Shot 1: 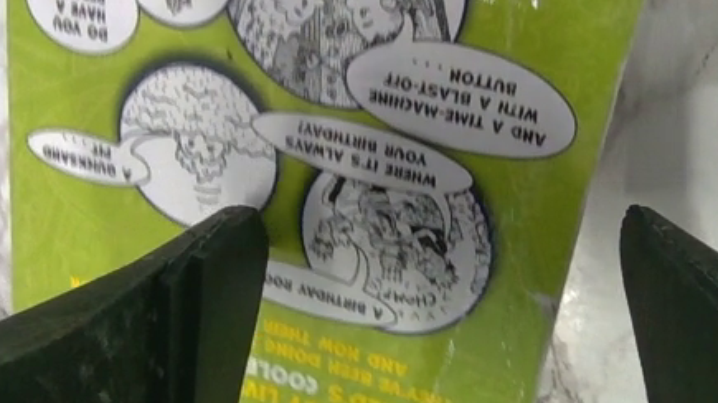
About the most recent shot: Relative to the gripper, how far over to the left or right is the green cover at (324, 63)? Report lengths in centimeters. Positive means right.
-2.2

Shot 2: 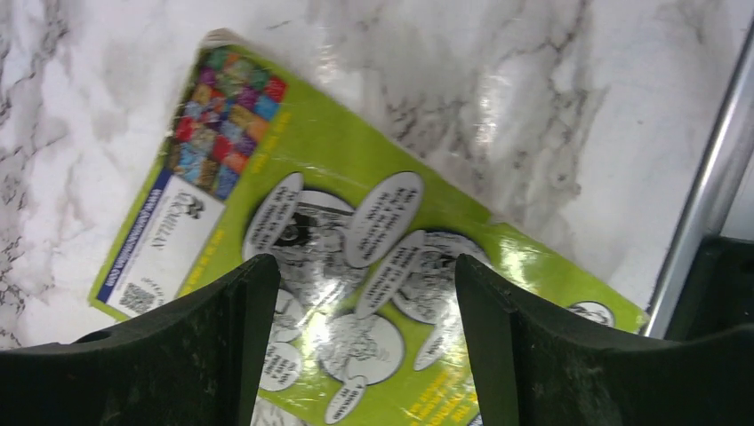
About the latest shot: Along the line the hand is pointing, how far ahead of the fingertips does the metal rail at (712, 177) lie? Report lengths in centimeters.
4.1

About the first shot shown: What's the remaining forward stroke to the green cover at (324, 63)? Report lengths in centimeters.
1.7

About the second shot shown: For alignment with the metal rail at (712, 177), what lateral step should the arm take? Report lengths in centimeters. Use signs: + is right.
15.5

